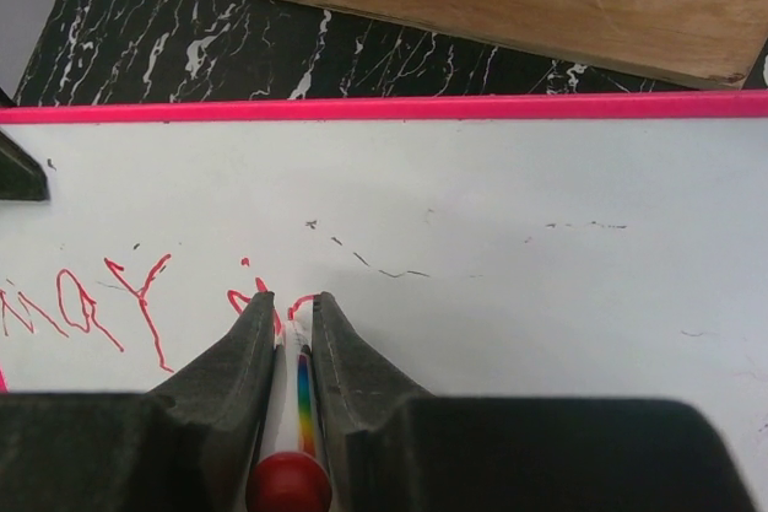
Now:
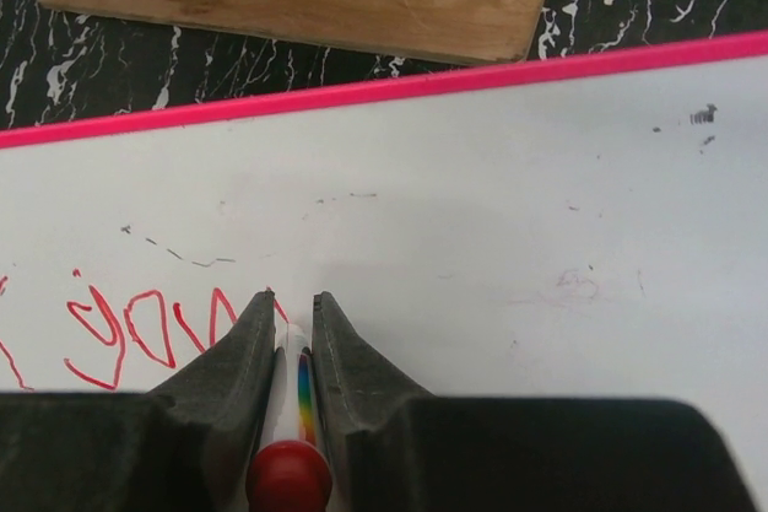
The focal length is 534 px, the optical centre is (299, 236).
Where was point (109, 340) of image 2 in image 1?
hidden
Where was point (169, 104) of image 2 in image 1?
[310, 92]
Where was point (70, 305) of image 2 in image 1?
[231, 294]
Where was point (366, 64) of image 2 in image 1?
[540, 68]
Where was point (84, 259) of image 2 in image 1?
[254, 249]
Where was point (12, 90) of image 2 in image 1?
[151, 60]
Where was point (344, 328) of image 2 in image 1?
on the gripper
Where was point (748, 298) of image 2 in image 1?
out of view
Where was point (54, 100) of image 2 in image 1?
[192, 74]
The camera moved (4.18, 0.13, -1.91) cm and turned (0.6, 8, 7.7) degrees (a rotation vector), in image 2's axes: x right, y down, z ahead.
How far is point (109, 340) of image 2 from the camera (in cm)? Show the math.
Match in image 1: hidden, so can't triangulate
Depth by eye ≈ 21.4 cm
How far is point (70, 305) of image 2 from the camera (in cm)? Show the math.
Match in image 1: (231, 294)
Lens distortion: small
With the camera's turn undone = (231, 294) rotated by (-0.6, -8, -7.7) degrees = (163, 315)
Shift in x = 163 − 70 = 93 px
Pixels from centre = 163 − 299 = -136 px
Depth = (focal length × move right − pixels from centre × move ahead) ÷ shift = (534 × 4.18 − (-136) × (-1.91)) ÷ 93 = (2232.12 − 259.76) ÷ 93 = 1972.36 ÷ 93 = 21.2 cm
